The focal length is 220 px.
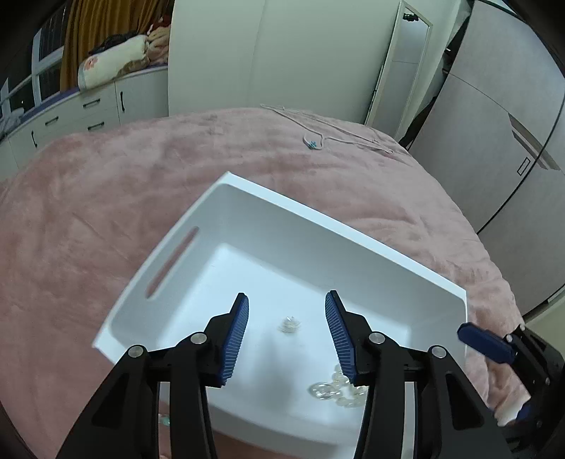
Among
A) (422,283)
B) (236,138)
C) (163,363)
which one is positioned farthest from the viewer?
(236,138)

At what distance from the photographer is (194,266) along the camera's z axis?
0.694ft

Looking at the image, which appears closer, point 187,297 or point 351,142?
point 187,297

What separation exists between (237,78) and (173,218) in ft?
2.997

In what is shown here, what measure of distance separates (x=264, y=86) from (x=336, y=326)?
1.147m

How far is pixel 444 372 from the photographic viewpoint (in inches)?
1.96

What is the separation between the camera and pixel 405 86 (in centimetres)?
106.5

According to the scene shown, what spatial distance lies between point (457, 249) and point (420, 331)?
241 millimetres

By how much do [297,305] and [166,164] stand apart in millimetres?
308

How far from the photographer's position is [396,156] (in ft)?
1.667

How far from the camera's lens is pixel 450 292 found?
17.1cm

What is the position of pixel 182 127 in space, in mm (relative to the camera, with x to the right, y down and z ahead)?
(-231, -261, 397)

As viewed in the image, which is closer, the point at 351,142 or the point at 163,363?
the point at 163,363

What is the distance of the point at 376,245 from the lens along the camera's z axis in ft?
0.593

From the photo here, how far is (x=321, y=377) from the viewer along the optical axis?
0.196m

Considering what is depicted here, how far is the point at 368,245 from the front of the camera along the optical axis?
17.9 centimetres

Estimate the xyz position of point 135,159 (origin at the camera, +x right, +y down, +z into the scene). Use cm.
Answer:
(-27.3, -15.5, 30.6)

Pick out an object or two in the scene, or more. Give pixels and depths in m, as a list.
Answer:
- white tray [339,226]: 0.183 m
